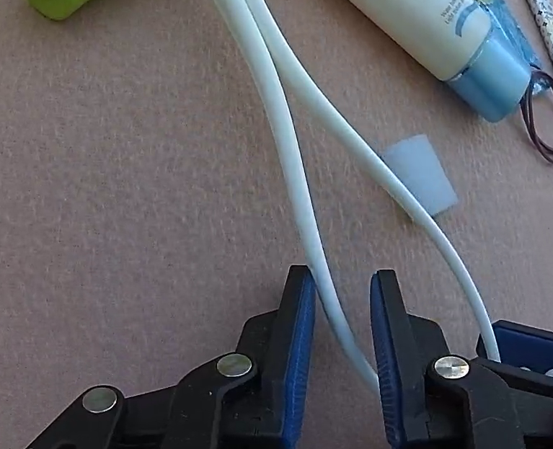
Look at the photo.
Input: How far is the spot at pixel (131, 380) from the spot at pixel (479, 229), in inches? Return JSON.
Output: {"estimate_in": 5.6}
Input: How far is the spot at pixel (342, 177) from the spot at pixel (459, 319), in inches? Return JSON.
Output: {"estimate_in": 2.8}
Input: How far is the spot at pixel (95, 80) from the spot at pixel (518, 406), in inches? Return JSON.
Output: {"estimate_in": 5.4}
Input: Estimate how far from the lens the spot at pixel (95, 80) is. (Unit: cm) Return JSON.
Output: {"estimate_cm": 12.4}
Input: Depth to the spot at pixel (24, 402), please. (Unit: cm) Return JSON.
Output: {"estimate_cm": 9.9}
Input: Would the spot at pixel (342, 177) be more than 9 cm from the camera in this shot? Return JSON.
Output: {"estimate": true}
